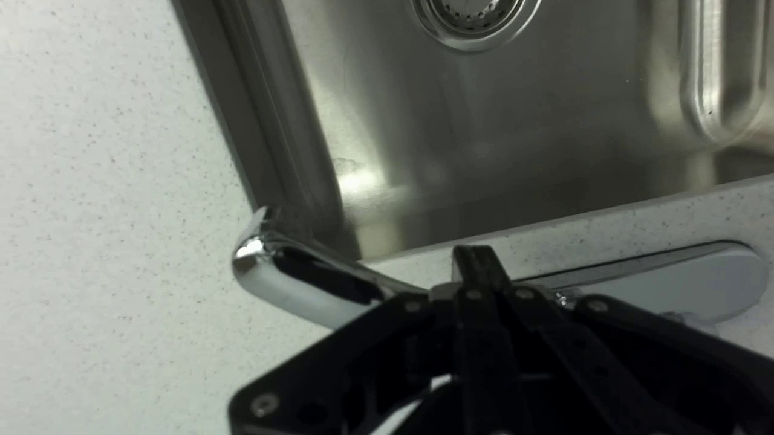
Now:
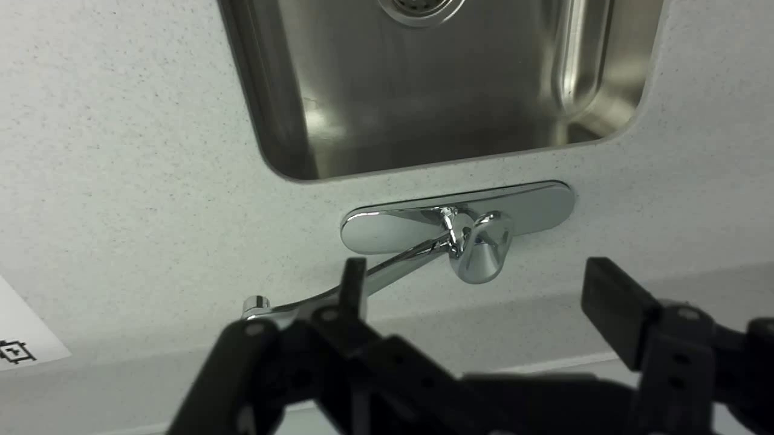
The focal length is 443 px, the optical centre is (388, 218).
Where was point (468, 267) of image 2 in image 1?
hidden
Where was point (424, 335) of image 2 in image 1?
out of view
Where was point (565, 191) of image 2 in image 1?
[750, 257]
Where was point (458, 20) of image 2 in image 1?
[530, 35]
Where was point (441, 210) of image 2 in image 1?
hidden
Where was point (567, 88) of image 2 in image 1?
[707, 106]
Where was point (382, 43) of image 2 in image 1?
[432, 77]
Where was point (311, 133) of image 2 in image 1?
[346, 202]
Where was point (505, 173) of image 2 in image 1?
[638, 233]
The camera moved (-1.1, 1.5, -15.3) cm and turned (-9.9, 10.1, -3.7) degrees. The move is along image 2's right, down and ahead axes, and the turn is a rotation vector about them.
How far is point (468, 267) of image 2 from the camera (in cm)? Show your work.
In image 1: hidden, so can't triangulate
Estimated depth ≈ 39.9 cm
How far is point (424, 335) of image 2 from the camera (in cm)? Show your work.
In image 1: out of view, so can't triangulate
Estimated depth ≈ 53.3 cm
